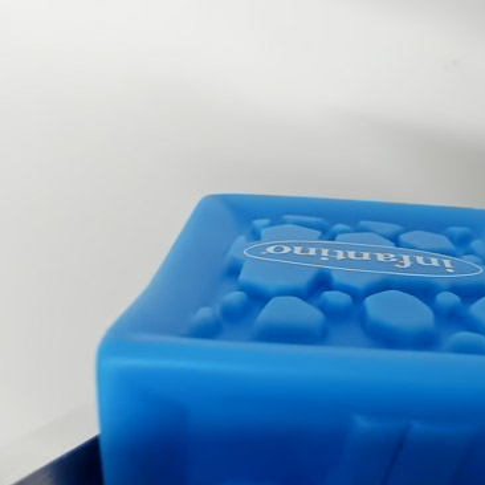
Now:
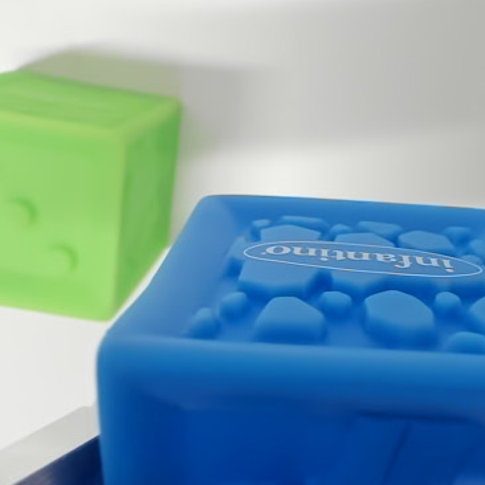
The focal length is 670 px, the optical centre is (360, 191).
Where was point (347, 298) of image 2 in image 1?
moved
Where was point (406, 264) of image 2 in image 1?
moved
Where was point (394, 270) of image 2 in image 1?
moved
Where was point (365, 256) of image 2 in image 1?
moved
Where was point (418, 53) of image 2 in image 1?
out of view
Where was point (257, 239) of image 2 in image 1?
moved
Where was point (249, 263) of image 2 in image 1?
moved
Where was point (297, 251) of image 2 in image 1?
moved
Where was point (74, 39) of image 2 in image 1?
out of view
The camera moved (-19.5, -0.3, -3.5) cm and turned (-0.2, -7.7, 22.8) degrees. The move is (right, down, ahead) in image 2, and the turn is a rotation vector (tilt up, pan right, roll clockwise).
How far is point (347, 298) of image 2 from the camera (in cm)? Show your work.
Same point in image 1: it moved, so can't triangulate
Depth by eye: about 8.1 cm
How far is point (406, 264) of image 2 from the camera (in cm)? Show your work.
Same point in image 1: it moved, so can't triangulate
Depth by eye: about 9.1 cm
